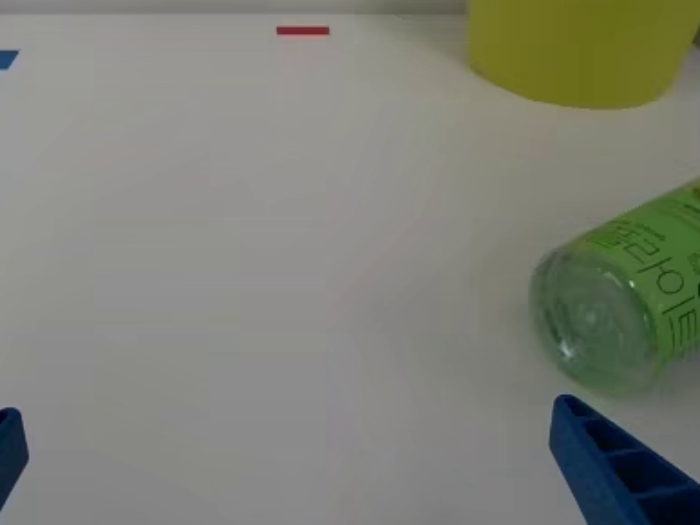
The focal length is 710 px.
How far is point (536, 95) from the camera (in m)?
0.510
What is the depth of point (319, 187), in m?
0.420
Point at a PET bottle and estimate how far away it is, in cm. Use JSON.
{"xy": [643, 279], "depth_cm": 26.6}
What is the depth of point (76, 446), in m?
0.275
